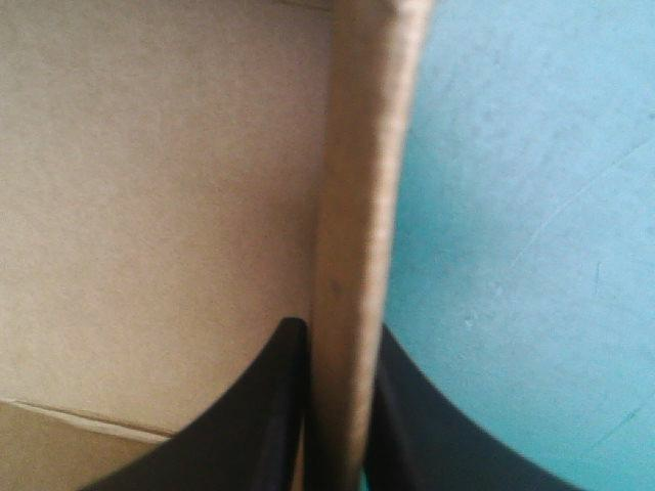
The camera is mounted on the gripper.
camera-to-pixel [265, 390] distance (mm) ... 86
pixel [489, 228] depth estimate (mm) ... 184
greater camera distance (pixel [594, 313], pixel [439, 403]) ... pixel [594, 313]
pixel [456, 81] depth from viewpoint (mm) ... 176
pixel [489, 228] → pixel [265, 390] length (mm) ... 123
sensor-to-pixel [405, 242] distance (mm) ... 189
pixel [451, 249] z distance from camera (mm) ... 188
